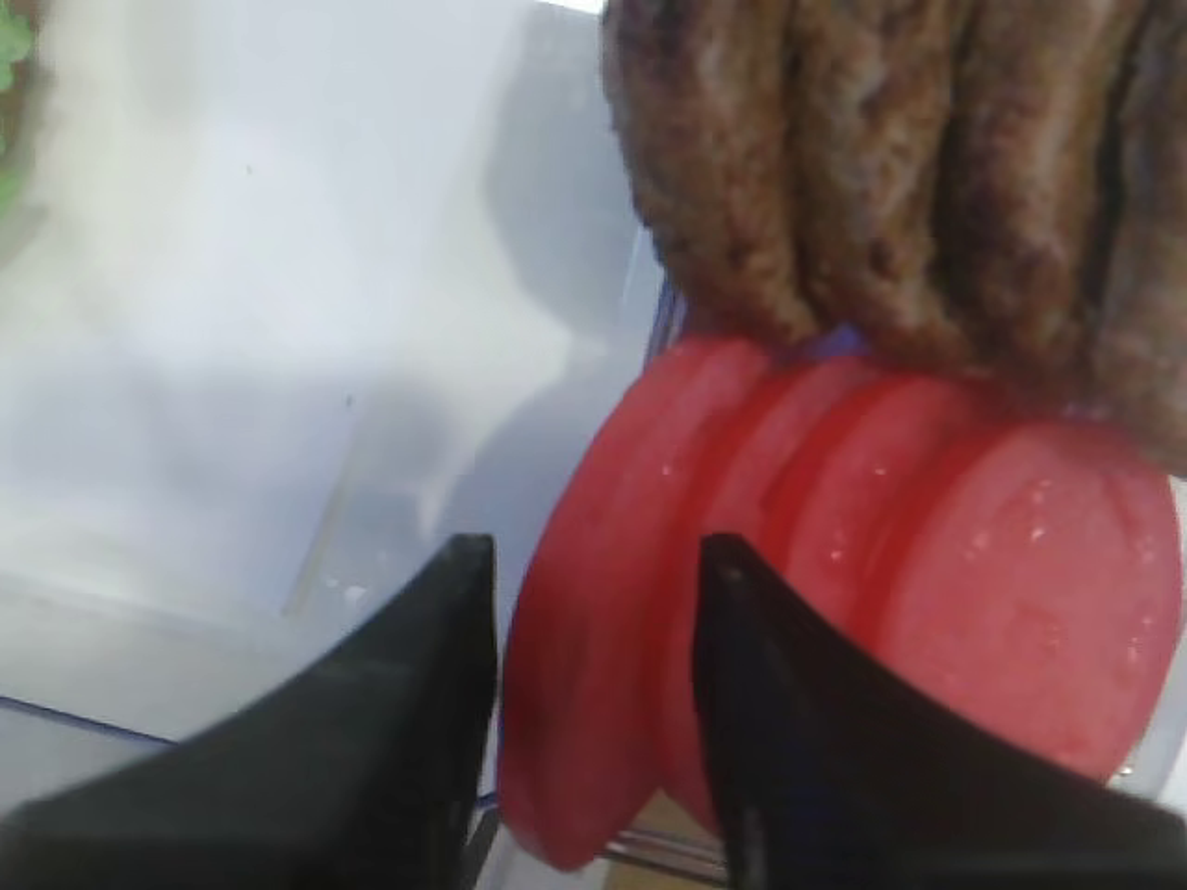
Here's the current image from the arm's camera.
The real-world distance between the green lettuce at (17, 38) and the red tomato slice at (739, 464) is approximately 0.14 m.
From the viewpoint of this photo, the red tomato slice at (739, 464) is 0.13 m away.
